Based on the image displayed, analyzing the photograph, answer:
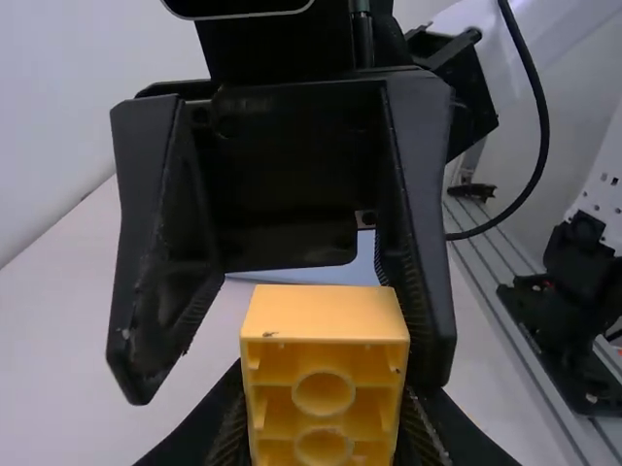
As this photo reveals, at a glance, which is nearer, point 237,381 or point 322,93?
point 237,381

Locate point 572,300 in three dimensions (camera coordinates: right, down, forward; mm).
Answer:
(283, 71, 420)

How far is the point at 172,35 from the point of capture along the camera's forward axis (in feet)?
2.581

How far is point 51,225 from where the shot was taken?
2.031 feet

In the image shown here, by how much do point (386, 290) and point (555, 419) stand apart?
17.82 inches

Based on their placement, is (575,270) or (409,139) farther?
(575,270)

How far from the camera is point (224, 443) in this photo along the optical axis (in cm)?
6.2

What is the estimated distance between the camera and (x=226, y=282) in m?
0.538

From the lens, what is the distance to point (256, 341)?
2.73 inches

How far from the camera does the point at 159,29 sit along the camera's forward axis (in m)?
0.813

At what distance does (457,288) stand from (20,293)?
1.999 ft

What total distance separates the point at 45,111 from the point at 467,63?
618mm

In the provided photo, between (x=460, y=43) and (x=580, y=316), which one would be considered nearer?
(x=460, y=43)

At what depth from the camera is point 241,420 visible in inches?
2.83

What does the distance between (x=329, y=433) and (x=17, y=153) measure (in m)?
0.634

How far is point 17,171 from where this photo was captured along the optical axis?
52.7 cm

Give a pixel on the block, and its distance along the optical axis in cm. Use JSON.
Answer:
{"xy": [326, 315], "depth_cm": 7.6}

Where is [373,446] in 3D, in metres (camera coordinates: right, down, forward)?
(0.011, 0.044, 0.079)
